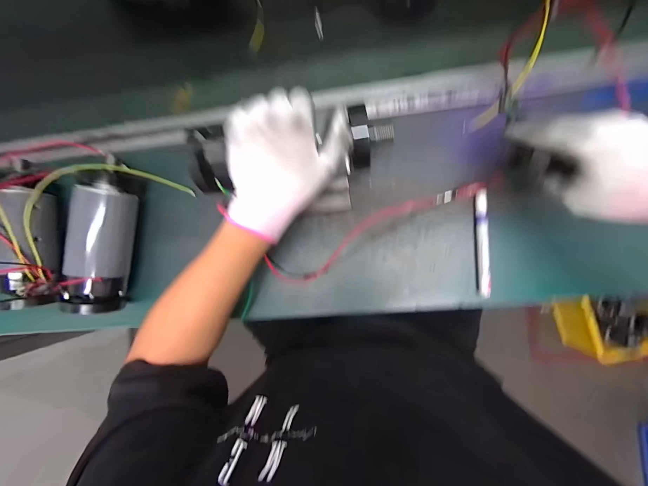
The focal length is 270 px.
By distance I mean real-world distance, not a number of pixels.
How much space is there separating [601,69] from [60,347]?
1.487 metres

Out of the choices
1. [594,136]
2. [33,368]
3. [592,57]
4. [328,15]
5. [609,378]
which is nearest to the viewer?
[594,136]

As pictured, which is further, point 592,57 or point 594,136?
point 592,57

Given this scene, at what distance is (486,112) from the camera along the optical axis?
403 mm

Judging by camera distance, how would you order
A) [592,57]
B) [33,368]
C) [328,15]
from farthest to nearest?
1. [33,368]
2. [328,15]
3. [592,57]

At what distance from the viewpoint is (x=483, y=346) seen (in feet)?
3.433

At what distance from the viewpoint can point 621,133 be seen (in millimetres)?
226

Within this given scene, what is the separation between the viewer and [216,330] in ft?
1.078

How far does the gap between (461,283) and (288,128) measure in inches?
12.54

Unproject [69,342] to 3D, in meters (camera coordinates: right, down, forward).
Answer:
(-0.862, 0.337, 0.928)

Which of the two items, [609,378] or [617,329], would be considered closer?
[617,329]

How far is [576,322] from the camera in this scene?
91.2cm

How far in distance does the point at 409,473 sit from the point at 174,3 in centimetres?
73.1

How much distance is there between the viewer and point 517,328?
1.024 meters

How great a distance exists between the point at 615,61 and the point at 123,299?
81.1 cm

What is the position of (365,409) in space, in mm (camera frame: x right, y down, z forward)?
(55, 218, 359)

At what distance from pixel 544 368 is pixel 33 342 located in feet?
5.655

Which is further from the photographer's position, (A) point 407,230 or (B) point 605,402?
(B) point 605,402

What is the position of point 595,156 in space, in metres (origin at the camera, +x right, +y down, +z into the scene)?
(0.233, -0.074, 0.235)

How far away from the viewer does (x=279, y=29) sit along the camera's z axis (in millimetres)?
460

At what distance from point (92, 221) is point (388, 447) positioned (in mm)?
513

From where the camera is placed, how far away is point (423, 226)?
1.343ft

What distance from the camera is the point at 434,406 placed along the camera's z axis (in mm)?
341
